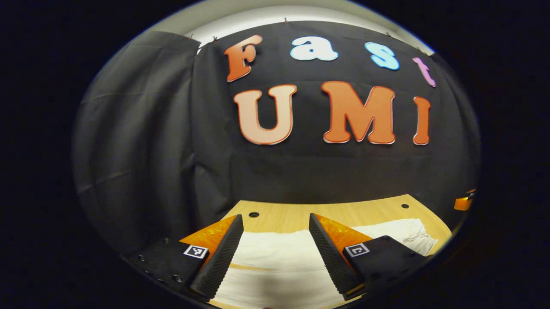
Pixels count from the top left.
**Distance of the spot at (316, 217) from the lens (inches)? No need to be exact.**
5 inches

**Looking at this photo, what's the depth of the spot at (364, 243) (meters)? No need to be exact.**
0.06 meters

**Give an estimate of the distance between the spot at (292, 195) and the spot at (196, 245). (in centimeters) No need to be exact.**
69 centimeters

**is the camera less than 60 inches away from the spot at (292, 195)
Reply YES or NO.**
YES

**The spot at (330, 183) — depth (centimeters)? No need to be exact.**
64 centimeters

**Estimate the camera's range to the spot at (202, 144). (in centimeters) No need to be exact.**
70 centimeters

